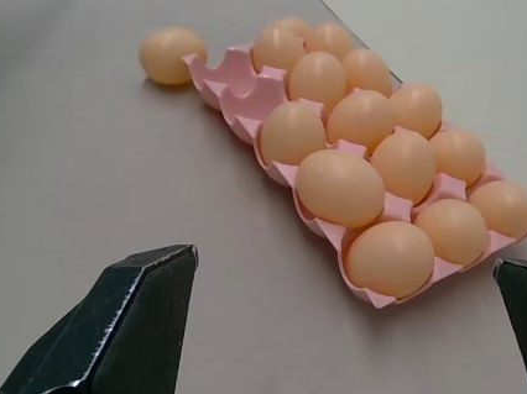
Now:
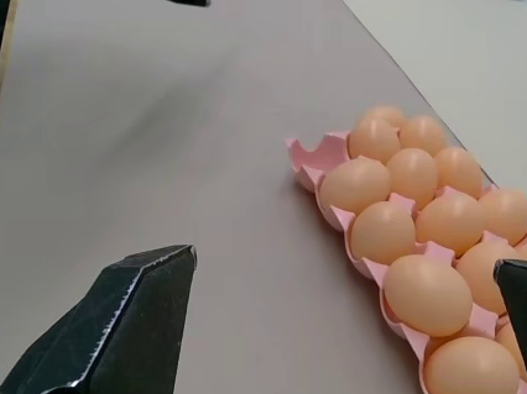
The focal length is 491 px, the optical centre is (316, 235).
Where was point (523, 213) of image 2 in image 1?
[433, 107]
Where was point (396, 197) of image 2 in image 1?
[304, 101]
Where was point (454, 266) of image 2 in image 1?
[366, 159]
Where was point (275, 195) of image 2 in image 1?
[181, 117]
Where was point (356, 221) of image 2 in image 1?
[264, 127]
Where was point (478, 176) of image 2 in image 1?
[385, 74]
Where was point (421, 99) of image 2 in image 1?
[329, 13]
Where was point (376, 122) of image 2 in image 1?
[279, 33]
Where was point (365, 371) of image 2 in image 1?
[288, 272]
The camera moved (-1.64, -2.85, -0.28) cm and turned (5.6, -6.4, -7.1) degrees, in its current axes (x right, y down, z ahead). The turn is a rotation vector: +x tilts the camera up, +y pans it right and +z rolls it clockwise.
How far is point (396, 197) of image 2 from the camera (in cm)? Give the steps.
In image 1: (304, 101)
Lens distortion: small
With the camera's turn undone = (304, 101) rotated by (-5.6, 6.4, 7.1) degrees = (372, 154)
Shift in y = 154 - 197 = -43 px
Pixels from centre = 154 - 235 = -81 px
Depth = (focal length · move down - pixels from centre · move ahead) / shift = (491 · (-2.85) - (-81) · (-0.28)) / (-43) = (-1399.35 - 22.68) / (-43) = -1422.03 / (-43) = 33.1 cm
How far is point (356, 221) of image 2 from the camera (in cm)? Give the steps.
In image 1: (264, 127)
Lens distortion: small
With the camera's turn undone = (264, 127) rotated by (-5.6, 6.4, 7.1) degrees = (330, 175)
Shift in y = 175 - 221 = -46 px
Pixels from centre = 175 - 235 = -60 px
Depth = (focal length · move down - pixels from centre · move ahead) / shift = (491 · (-2.85) - (-60) · (-0.28)) / (-46) = (-1399.35 - 16.8) / (-46) = -1416.15 / (-46) = 30.8 cm
